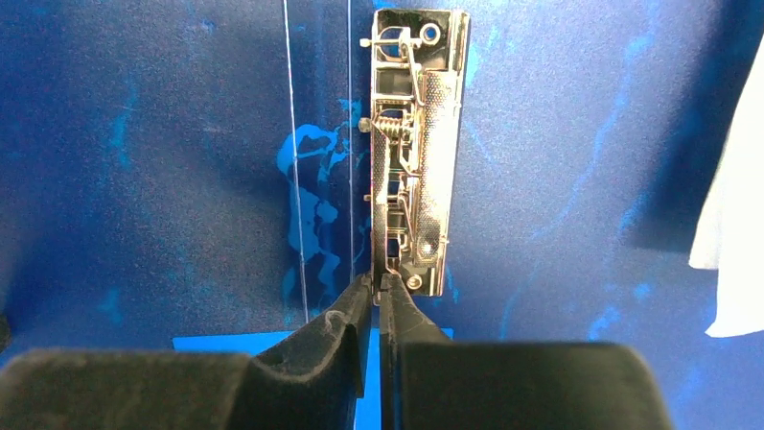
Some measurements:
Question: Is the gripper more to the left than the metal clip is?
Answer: yes

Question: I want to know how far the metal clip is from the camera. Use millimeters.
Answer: 123

